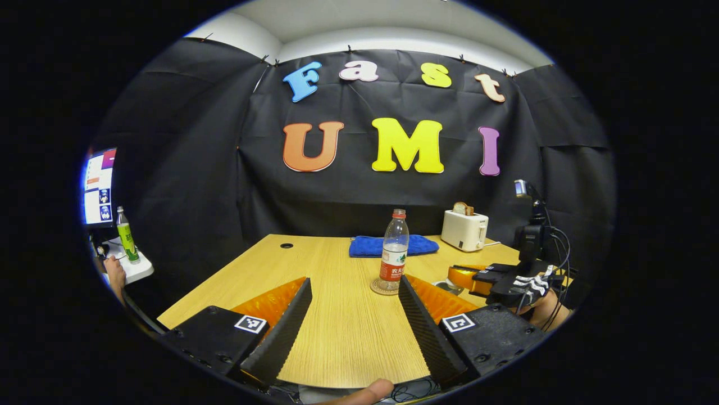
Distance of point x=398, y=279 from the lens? 0.374 m or so.
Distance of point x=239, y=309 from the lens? 0.075 m or so.
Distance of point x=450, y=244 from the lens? 0.692 m or so.
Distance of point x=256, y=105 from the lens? 0.733 m or so.
